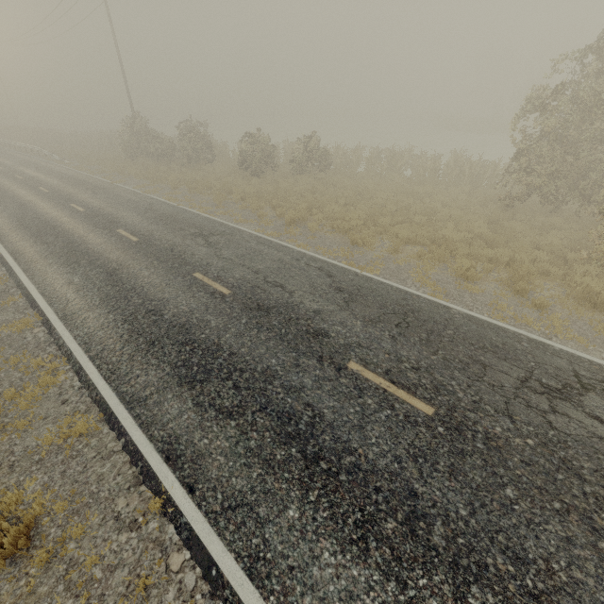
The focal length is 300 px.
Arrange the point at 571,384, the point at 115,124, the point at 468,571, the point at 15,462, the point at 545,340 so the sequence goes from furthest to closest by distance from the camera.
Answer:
the point at 115,124 > the point at 545,340 > the point at 571,384 > the point at 15,462 > the point at 468,571

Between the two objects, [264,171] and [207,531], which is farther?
[264,171]

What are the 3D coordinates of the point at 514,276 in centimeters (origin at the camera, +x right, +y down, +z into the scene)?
(630, -77, 895)

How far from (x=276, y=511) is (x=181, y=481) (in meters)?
1.52

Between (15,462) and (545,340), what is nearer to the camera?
(15,462)

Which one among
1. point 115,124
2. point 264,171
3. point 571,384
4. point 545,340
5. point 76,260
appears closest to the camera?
point 571,384

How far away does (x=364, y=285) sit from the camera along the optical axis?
8891 mm

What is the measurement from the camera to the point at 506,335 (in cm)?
700

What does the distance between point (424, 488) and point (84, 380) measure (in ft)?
21.7

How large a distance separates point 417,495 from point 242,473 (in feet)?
8.31

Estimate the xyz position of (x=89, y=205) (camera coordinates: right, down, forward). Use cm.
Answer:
(-1109, -504, 1573)

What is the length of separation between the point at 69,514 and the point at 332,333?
17.7 feet

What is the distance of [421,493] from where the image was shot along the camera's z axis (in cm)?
421

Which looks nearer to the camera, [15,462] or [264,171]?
[15,462]

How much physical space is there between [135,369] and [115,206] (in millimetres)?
12757

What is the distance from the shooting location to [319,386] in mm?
5770

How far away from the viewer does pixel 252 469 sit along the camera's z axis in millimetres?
4578

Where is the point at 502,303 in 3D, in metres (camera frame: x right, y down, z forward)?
(5.56, 0.04, 8.38)

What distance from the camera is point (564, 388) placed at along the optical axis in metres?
5.68

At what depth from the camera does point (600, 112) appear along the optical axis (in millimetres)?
10469

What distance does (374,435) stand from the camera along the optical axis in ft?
16.2
